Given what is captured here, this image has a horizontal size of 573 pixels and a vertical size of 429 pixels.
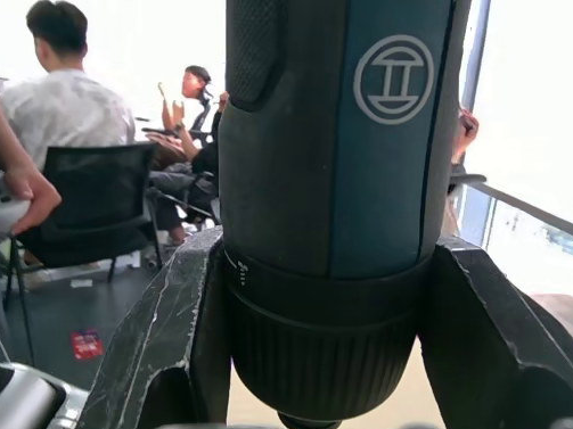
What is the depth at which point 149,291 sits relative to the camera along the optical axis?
68 mm

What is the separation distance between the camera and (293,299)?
7.0cm

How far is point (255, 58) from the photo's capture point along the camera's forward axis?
6.1cm

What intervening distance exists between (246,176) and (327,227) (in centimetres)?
1.4

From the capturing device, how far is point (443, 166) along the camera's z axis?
0.07m

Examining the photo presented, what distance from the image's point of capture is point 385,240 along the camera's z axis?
0.221ft

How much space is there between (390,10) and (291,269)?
38mm

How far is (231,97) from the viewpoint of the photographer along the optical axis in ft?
0.22

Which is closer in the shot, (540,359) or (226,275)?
(540,359)

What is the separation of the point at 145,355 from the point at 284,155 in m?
0.03

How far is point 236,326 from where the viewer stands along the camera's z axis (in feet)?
0.27

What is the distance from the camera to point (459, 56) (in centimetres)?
6.2

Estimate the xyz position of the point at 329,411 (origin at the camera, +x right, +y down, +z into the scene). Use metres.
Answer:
(0.008, 0.036, 0.084)

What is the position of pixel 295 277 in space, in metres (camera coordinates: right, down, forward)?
(0.001, 0.009, 0.069)

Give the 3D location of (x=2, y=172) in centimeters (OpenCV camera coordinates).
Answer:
(-45.8, -6.8, 72.4)

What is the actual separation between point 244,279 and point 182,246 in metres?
0.01

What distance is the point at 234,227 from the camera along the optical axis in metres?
0.07
